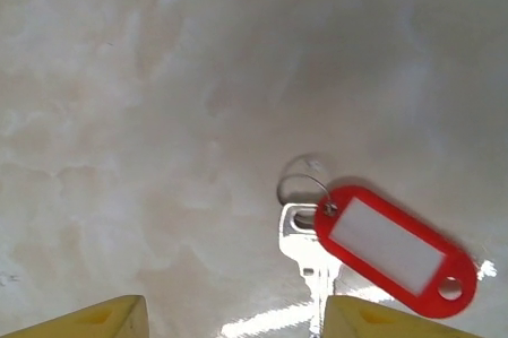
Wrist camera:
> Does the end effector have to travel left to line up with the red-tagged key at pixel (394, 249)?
No.
